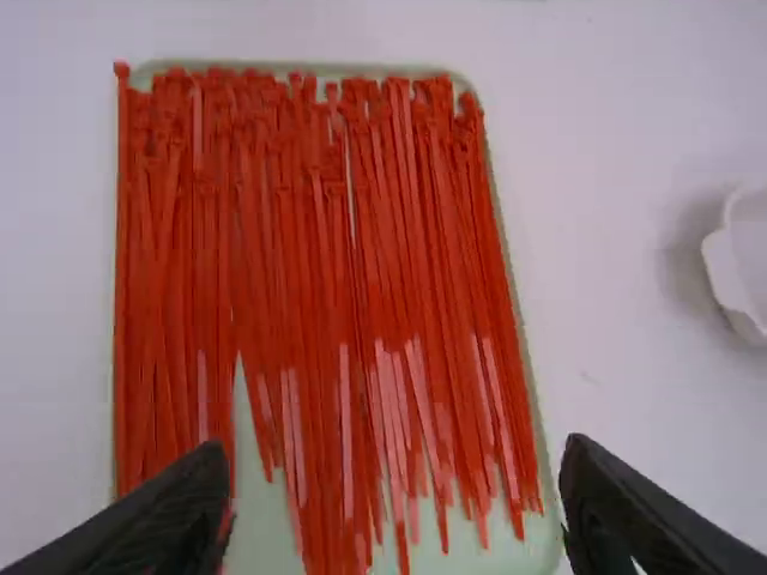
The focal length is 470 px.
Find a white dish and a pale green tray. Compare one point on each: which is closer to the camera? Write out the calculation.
White dish: at (737, 276), depth ≈ 33.6 cm
Pale green tray: at (527, 545), depth ≈ 29.8 cm
Depths: 29.8 < 33.6
Answer: pale green tray
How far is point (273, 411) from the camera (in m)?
0.289
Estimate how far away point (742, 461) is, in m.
0.347
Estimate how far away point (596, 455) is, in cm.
8.1
